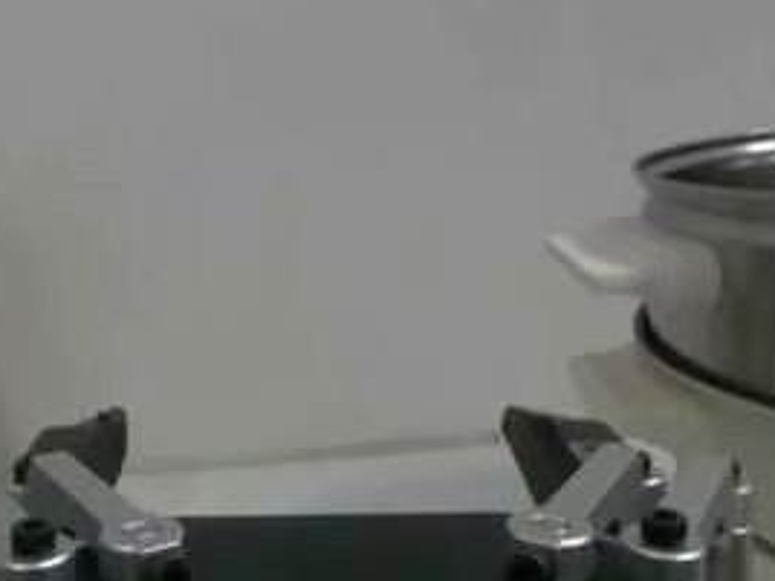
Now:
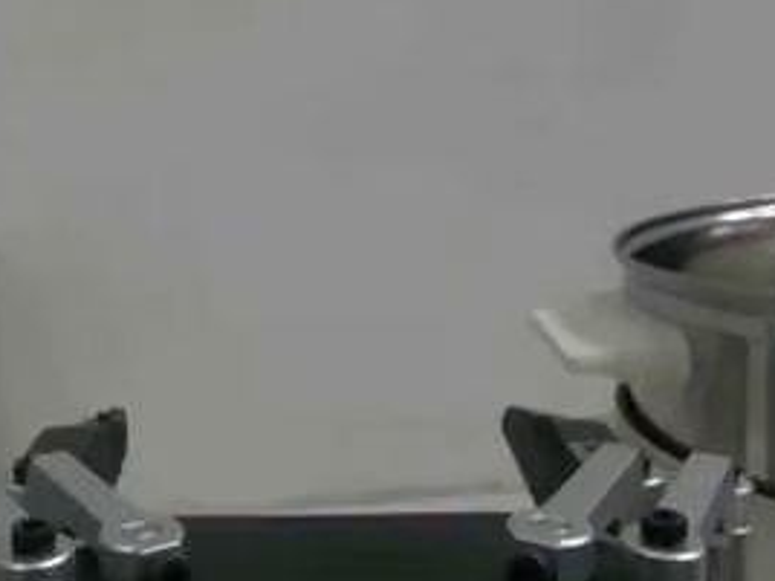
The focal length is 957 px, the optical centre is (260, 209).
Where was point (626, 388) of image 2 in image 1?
[645, 316]
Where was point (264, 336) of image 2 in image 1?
[262, 284]
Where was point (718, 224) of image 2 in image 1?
[741, 155]
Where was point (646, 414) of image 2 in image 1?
[667, 343]
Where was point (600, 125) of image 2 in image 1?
[606, 66]
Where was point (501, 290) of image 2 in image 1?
[504, 236]
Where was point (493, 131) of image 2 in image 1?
[496, 72]
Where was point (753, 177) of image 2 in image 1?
[761, 120]
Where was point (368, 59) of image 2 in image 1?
out of view
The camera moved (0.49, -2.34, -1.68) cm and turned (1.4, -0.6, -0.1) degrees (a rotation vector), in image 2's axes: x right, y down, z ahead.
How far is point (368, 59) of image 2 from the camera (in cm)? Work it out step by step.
Same point in image 1: out of view, so can't triangulate
Estimated depth ≈ 67.5 cm
